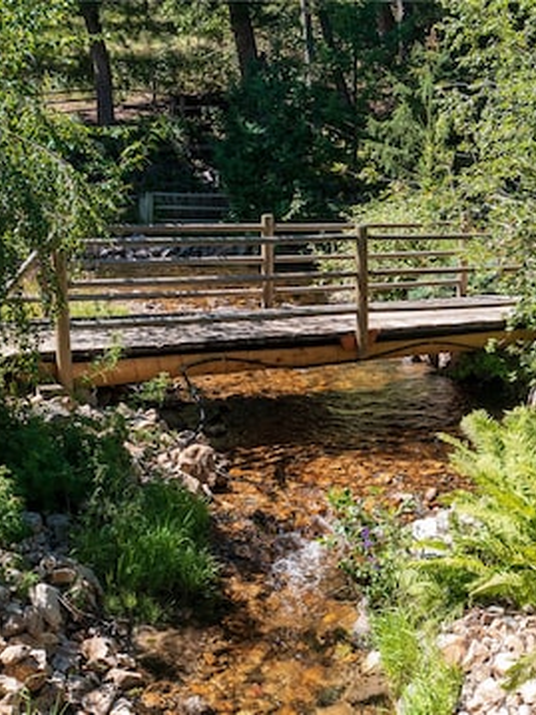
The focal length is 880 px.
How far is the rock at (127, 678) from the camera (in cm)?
452.7
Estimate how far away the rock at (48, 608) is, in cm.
471.7
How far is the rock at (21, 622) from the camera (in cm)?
450.4
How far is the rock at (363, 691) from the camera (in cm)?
460.5
